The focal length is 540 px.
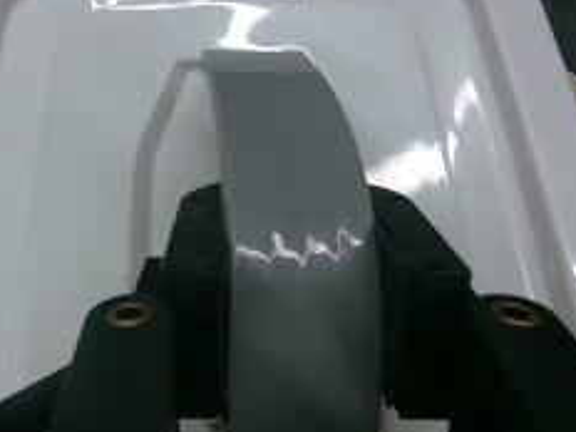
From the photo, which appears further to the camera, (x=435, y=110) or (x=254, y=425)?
(x=435, y=110)

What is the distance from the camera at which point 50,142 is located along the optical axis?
123 millimetres

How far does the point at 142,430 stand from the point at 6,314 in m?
0.07

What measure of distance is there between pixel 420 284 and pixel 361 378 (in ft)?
0.05

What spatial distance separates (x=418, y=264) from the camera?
0.234 ft

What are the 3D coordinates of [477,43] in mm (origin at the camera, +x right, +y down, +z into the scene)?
(49, -45, 143)

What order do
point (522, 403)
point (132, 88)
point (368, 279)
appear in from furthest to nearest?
1. point (132, 88)
2. point (368, 279)
3. point (522, 403)

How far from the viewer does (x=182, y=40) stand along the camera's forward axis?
0.455 ft

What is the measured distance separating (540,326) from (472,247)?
0.05m

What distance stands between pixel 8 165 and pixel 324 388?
0.09 metres

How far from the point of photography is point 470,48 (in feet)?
0.47

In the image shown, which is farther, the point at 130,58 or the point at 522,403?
the point at 130,58

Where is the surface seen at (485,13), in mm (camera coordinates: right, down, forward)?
(51, -52, 141)

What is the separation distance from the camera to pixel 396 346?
0.07m

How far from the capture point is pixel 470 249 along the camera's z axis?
0.11 metres

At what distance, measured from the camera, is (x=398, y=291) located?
2.87 inches

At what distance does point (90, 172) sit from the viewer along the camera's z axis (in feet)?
0.39

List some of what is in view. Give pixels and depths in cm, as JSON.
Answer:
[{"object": "white lid", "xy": [28, 142], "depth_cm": 12.3}]
